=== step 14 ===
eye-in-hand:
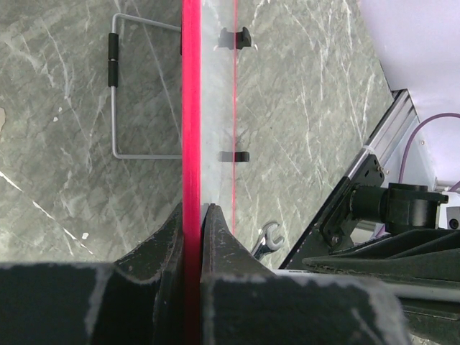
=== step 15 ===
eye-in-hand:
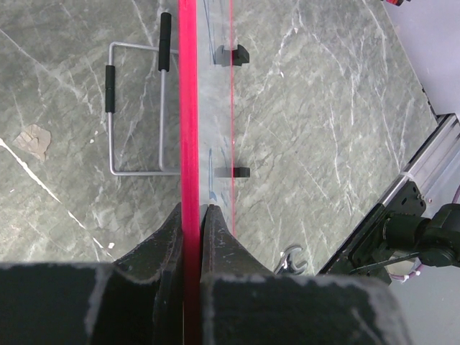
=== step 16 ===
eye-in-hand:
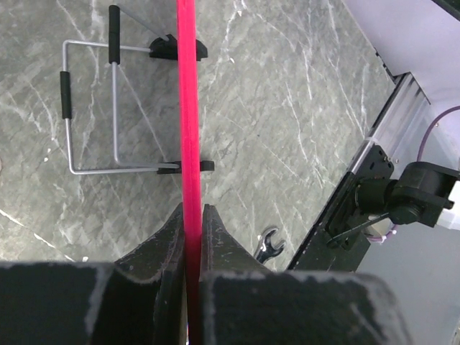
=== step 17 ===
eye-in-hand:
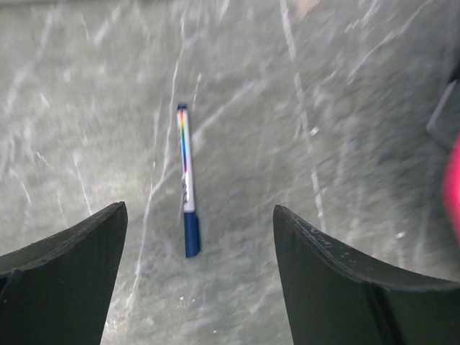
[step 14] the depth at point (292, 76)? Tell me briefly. Around 48.3 cm.
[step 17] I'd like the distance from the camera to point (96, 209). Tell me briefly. Estimated at 27.2 cm.
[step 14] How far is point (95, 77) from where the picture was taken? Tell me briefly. Depth: 31.2 cm.
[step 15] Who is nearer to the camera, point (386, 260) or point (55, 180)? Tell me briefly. Looks like point (55, 180).
